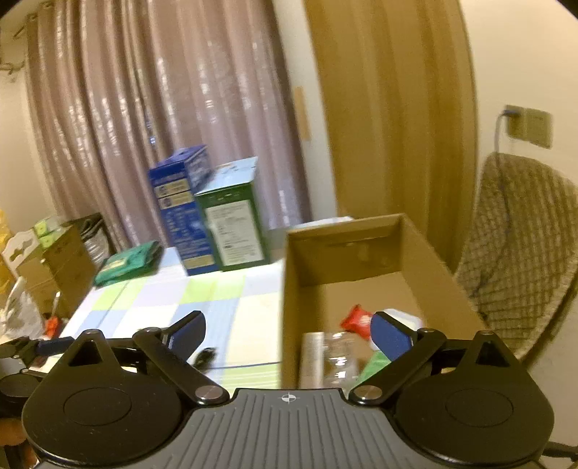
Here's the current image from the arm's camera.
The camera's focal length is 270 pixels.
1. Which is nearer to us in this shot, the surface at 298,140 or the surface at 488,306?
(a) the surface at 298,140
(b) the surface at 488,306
(b)
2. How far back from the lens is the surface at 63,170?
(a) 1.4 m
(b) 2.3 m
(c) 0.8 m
(a)
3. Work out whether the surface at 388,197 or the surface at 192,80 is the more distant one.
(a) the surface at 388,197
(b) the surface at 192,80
(b)
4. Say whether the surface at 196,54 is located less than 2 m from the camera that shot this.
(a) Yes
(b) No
(a)
